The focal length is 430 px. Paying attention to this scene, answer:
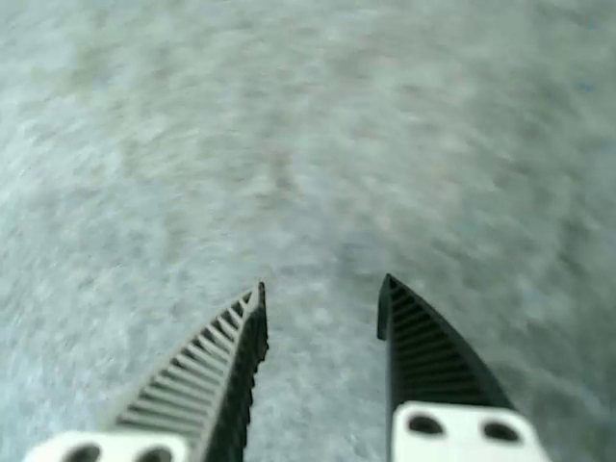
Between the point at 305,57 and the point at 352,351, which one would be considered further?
the point at 305,57

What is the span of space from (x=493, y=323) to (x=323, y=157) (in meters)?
0.085

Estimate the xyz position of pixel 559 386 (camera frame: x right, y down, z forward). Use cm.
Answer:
(7.6, 4.5, 13.1)

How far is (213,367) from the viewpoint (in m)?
0.094

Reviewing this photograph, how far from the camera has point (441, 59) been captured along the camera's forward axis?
161mm

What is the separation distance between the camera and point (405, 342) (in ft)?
0.329

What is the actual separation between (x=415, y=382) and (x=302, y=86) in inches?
5.14

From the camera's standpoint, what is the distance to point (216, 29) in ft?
0.653

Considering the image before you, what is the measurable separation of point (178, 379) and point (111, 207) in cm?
13.4

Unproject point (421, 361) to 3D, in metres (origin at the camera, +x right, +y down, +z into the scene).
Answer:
(0.025, 0.027, 0.094)

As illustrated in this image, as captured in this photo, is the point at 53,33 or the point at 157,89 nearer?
the point at 157,89

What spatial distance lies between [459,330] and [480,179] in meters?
0.052

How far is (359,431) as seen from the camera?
14.7cm

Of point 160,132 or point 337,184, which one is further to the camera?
point 160,132

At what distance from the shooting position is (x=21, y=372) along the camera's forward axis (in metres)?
0.200

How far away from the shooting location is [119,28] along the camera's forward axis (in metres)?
0.219

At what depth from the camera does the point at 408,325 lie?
0.106 metres

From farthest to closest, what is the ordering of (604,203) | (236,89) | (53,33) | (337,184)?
(53,33), (236,89), (337,184), (604,203)

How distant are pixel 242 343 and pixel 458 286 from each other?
0.259 ft

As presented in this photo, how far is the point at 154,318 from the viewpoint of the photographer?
0.183m

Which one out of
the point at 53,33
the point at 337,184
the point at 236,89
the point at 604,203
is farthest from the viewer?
the point at 53,33

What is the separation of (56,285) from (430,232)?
17.1cm

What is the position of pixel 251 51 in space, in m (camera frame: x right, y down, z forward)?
(-0.024, -0.080, 0.190)
